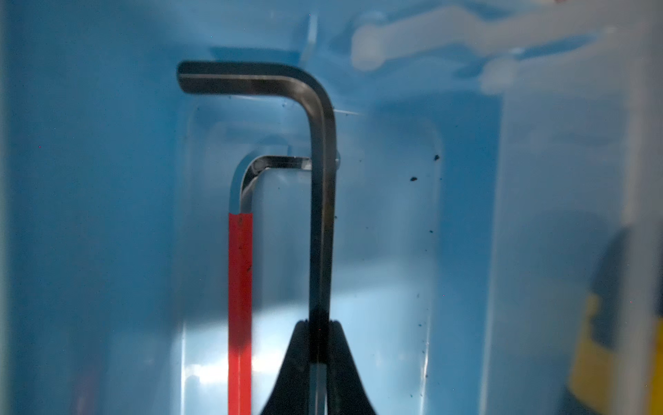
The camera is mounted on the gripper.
> What's the distance between the black hex key at pixel (322, 179) and the red-sleeved hex key at pixel (240, 287)? Answer in centimetres. Tell me briefly.
approx 6.1 cm
> Which one is deeper in the image, the spot at (418, 324) or the black hex key at pixel (322, 179)? Tell me briefly.
The spot at (418, 324) is the farther one.
> Depth reading at the red-sleeved hex key at pixel (240, 287)? Answer in centimetres. Tell me briefly.
About 10.5 cm from the camera.
> Quick one: depth of the spot at (420, 171)? Answer in centimetres. Tell me briefly.
Roughly 13.3 cm.
> Is it the spot at (308, 40) or the spot at (385, 354) that's closer to the camera? Tell me briefly.
The spot at (308, 40) is nearer.
> Need depth of the spot at (246, 261) from the camera. Answer in centimetres. Tell me briefly.
10.5 cm or so.
> Find the depth of the spot at (350, 234). Answer in centimetres. Tell me briefly.
The camera is 12.6 cm from the spot at (350, 234).
